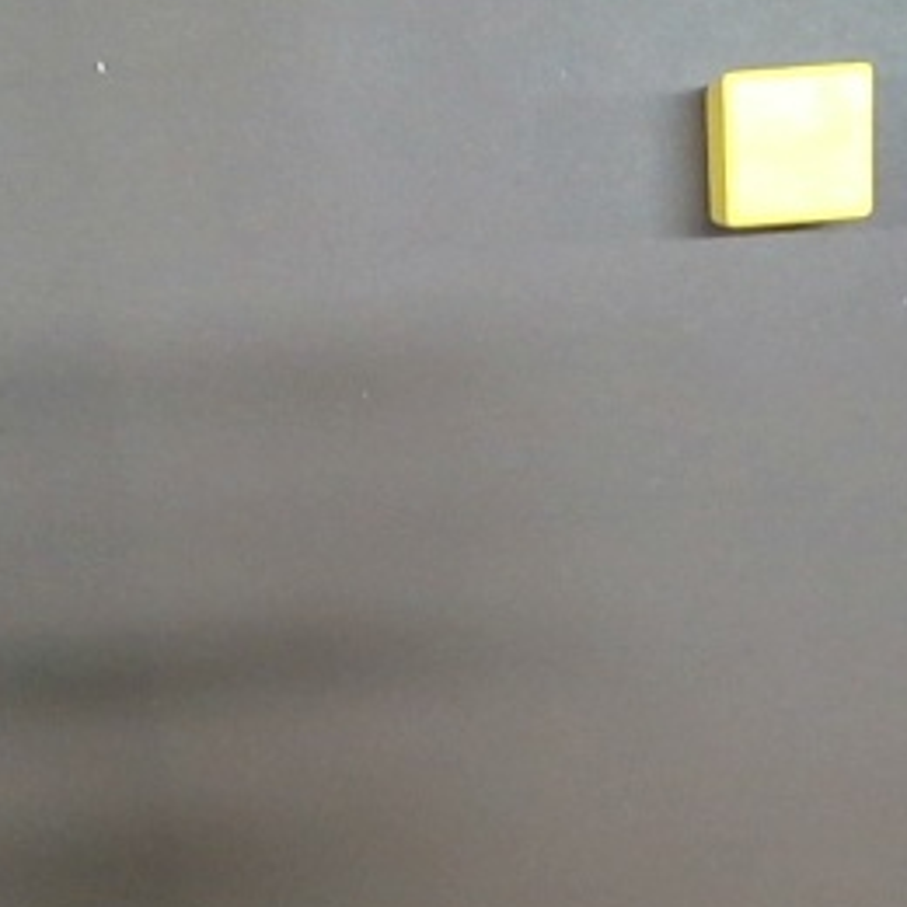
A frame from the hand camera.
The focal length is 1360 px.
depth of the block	18.1 inches
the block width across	2.2 inches
